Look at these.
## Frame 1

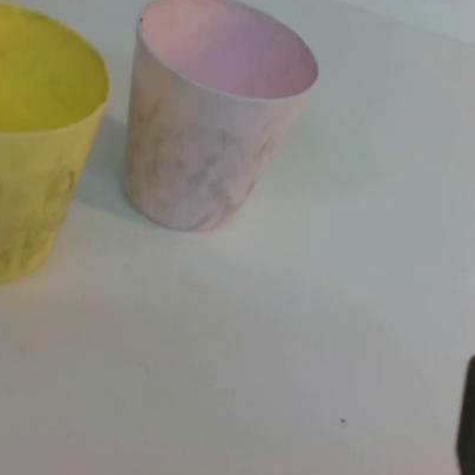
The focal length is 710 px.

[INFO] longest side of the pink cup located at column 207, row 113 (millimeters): 120
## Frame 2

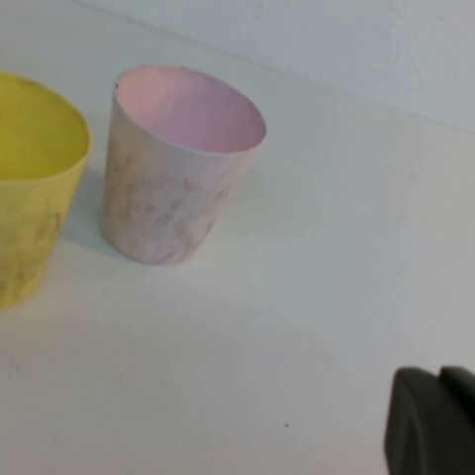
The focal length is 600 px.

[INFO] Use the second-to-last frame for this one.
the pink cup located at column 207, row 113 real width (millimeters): 80
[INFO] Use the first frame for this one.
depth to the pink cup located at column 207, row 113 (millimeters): 312
